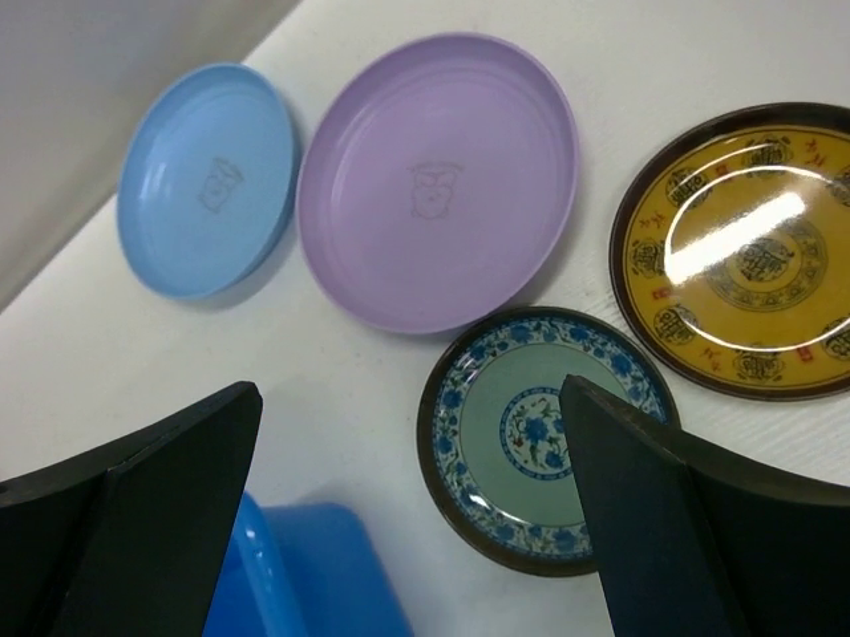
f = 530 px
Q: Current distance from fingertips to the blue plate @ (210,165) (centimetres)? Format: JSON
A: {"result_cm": 38.8}
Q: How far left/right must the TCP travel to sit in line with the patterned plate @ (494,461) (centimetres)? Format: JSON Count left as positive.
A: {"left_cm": -4.6}
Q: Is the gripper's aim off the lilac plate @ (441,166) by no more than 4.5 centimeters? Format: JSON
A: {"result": false}
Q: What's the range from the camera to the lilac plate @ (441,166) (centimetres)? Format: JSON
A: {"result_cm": 36.0}
